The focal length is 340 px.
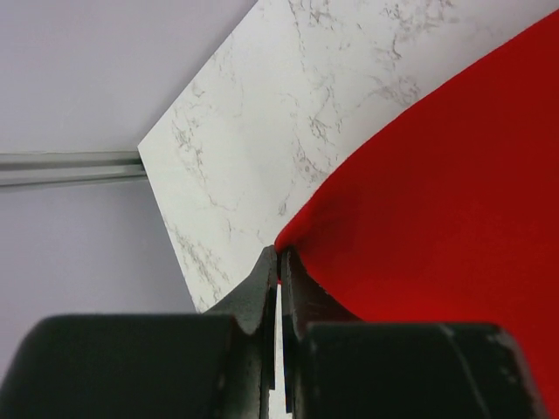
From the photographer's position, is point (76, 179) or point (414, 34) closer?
point (414, 34)

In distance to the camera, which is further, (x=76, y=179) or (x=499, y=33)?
(x=76, y=179)

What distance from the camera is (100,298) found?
380 mm

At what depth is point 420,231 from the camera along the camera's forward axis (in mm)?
194

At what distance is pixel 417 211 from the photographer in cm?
19.4

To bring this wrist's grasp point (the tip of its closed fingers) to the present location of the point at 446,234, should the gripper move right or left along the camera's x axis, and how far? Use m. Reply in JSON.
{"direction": "right", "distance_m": 0.093}

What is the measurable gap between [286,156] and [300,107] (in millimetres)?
40

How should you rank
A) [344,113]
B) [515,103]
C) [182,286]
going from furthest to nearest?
[182,286] → [344,113] → [515,103]

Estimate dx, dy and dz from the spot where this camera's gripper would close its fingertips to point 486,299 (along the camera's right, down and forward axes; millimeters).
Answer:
(114, 31, 40)

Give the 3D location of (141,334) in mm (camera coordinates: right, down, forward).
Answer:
(-14, 12, 33)

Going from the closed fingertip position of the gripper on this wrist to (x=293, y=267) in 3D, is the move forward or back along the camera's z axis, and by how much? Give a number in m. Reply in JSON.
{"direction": "back", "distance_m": 0.034}

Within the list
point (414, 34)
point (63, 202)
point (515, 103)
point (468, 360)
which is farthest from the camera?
point (63, 202)

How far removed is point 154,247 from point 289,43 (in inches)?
12.22

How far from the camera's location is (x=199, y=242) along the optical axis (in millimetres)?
371

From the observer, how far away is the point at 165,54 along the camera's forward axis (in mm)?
299

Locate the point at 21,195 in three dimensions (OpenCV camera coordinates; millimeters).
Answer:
(-280, -16, 360)

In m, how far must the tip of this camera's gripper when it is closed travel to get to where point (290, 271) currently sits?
0.039

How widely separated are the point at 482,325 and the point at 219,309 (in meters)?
0.060

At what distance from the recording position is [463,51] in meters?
0.189

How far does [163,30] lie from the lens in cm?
27.3

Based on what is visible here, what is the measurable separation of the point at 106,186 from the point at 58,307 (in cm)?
15.4

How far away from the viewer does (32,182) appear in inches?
14.32

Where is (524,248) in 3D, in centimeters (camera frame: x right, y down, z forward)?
(12.7, 2.0, 18.0)

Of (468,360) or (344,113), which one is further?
(344,113)

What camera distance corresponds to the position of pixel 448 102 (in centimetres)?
18.2

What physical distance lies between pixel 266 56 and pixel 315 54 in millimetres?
48

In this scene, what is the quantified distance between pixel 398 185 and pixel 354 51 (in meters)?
0.101
